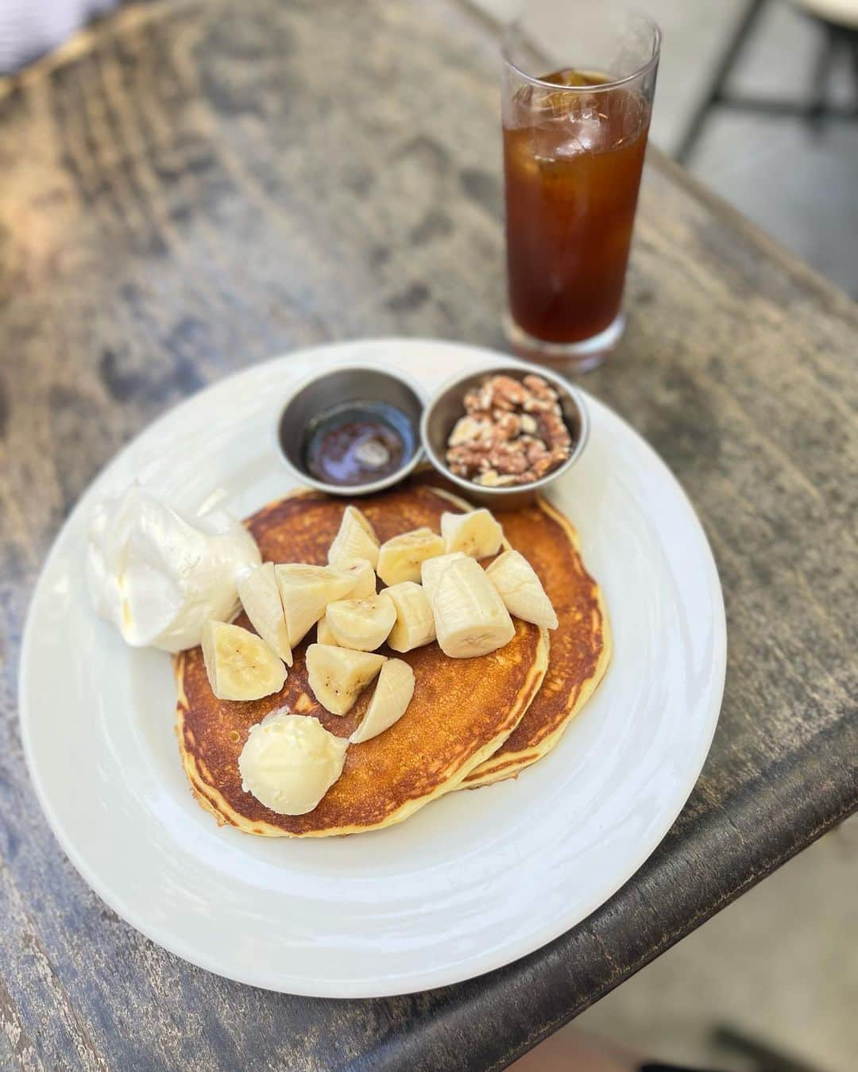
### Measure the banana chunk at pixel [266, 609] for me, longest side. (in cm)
3.9

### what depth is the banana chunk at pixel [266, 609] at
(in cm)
49.3

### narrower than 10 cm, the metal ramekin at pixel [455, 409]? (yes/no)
Yes.

